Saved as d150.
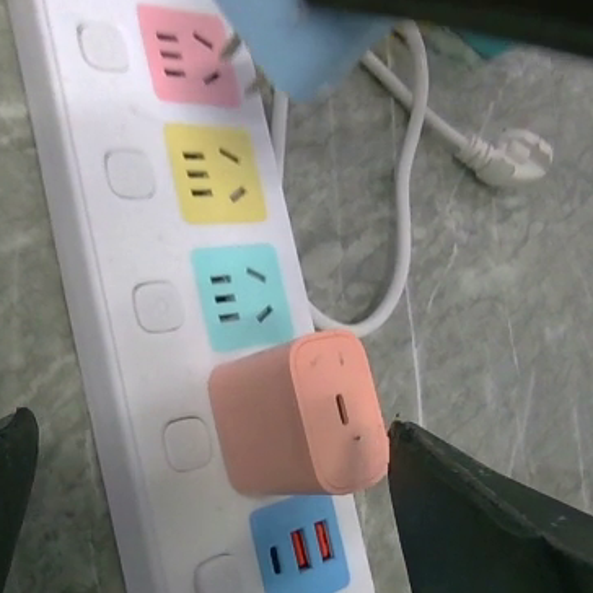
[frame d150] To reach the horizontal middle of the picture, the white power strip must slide right.
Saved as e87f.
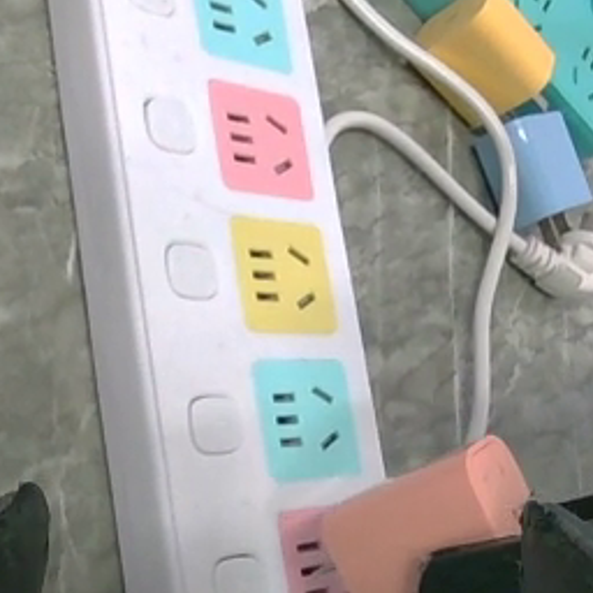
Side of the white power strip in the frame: left.
